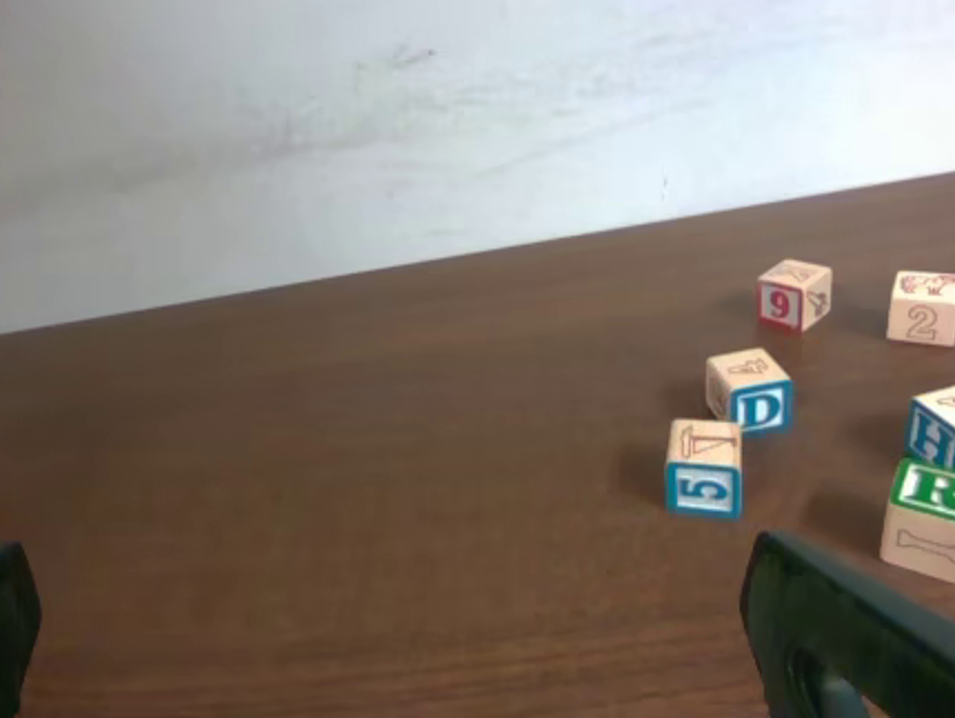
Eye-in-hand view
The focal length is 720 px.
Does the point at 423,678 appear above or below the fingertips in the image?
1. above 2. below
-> 2.
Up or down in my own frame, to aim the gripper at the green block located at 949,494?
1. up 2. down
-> 2.
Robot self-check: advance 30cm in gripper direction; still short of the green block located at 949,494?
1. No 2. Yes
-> 1.
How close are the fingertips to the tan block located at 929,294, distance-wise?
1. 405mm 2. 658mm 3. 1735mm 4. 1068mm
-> 1.
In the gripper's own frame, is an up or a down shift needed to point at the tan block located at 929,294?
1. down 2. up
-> 1.
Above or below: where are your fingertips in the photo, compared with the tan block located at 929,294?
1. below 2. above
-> 1.
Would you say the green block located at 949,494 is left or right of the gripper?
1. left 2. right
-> 2.
